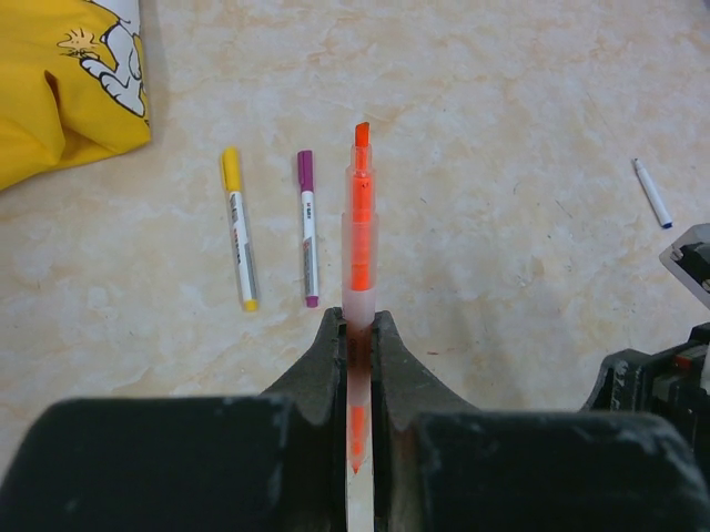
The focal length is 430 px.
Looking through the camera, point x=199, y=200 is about 356 mm away.
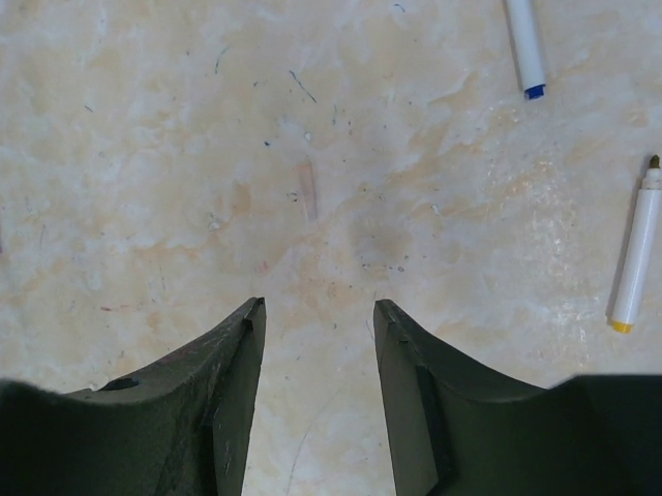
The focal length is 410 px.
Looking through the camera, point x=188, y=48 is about 247 mm away.
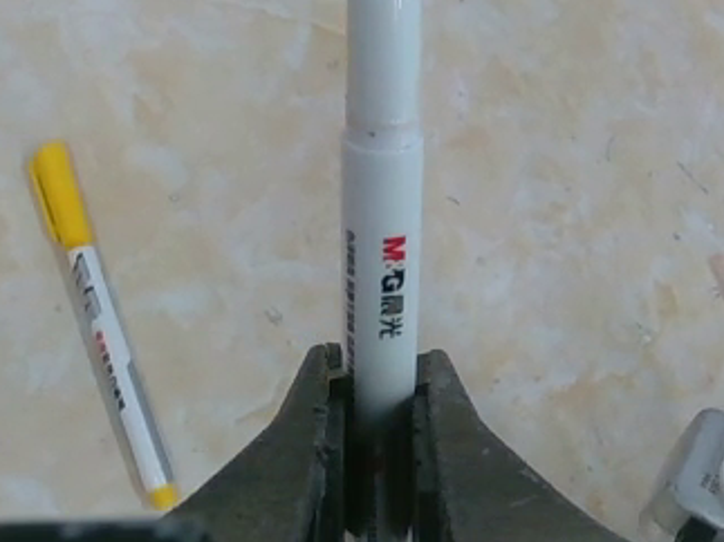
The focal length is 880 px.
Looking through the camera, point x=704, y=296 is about 451 mm away.
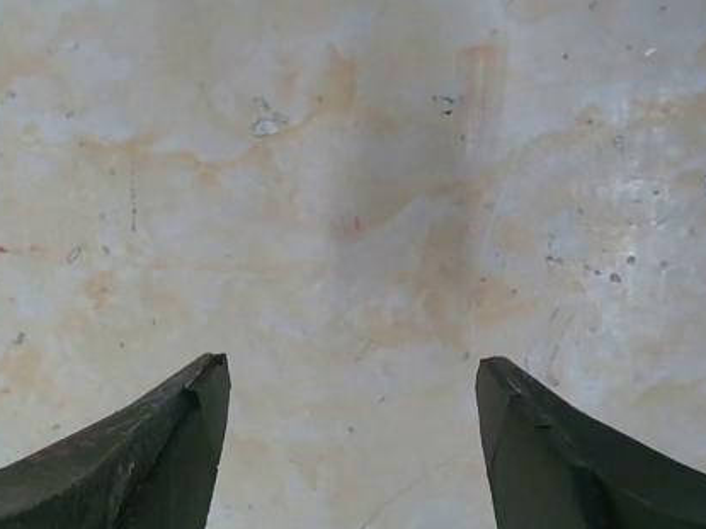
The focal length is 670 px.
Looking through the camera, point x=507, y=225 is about 212 mm away.
